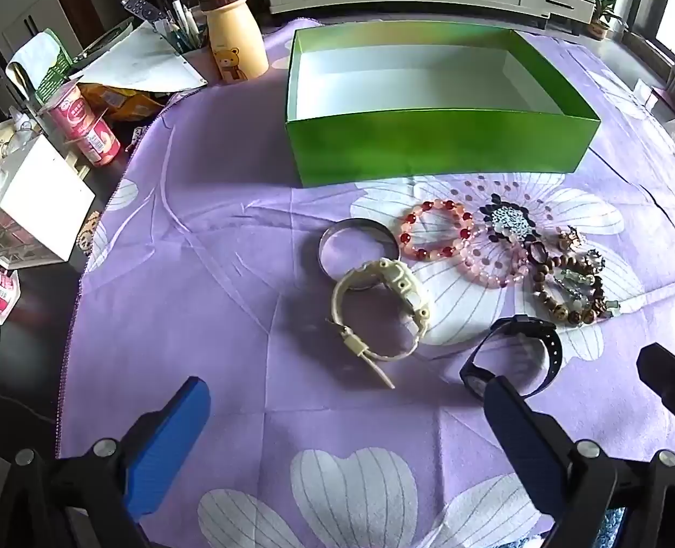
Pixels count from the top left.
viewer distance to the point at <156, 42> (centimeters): 34.7
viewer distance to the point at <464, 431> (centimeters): 18.2
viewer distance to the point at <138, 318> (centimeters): 24.4
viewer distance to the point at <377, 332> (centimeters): 22.1
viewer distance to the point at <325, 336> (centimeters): 22.3
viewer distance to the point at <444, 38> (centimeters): 32.2
